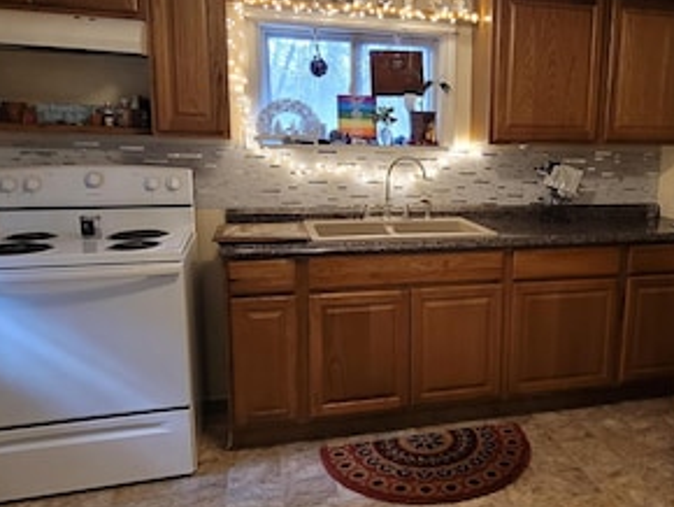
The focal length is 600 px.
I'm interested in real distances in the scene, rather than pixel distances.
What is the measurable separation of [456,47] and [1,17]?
6.54ft

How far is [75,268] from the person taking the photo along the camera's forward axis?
2.35 meters

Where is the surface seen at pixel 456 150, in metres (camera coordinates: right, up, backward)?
(0.69, 0.57, -3.22)

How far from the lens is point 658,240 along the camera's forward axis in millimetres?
2709

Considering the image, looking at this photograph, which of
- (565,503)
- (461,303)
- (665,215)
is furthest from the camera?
(665,215)

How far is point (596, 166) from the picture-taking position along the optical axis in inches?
128

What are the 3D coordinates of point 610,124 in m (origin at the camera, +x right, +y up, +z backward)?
(1.45, 0.68, -2.90)

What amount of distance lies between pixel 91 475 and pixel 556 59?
2712mm

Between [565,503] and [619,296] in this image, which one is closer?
[565,503]

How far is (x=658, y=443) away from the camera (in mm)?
2496

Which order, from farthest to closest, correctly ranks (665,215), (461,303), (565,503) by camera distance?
(665,215) → (461,303) → (565,503)

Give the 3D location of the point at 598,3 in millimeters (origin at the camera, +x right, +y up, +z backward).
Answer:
(1340, 1271, -2798)

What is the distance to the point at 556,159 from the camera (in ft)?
10.7

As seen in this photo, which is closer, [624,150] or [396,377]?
[396,377]

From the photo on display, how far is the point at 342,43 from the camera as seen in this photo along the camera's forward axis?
312cm

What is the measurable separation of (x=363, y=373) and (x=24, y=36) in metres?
1.91

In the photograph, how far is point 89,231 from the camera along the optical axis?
280cm

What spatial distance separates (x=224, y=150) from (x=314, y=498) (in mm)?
1685

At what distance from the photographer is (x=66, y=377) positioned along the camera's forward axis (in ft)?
7.98

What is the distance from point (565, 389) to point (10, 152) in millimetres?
2786

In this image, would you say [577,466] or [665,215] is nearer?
[577,466]

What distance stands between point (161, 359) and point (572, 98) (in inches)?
88.1

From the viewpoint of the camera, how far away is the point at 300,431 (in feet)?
9.21
